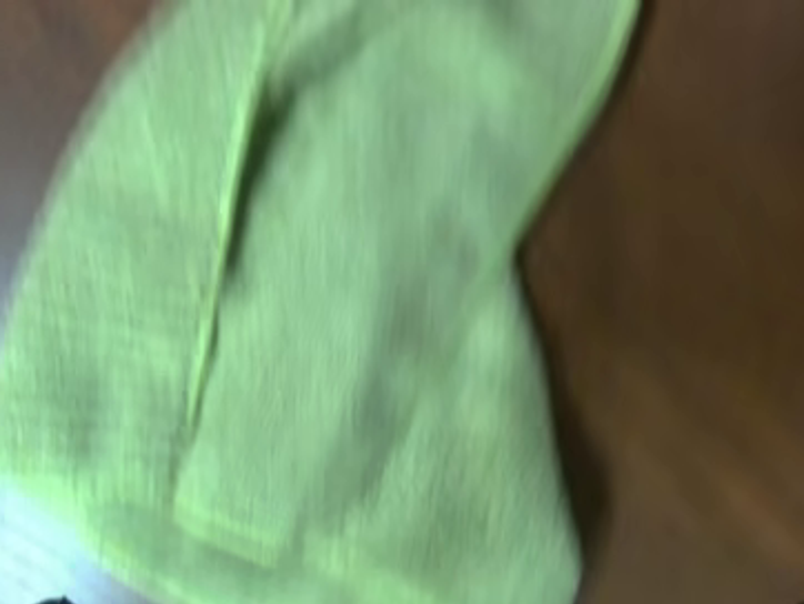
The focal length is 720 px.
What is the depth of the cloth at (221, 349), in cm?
22.2
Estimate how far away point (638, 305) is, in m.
0.245
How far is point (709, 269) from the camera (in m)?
0.245
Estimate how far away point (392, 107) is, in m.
0.210
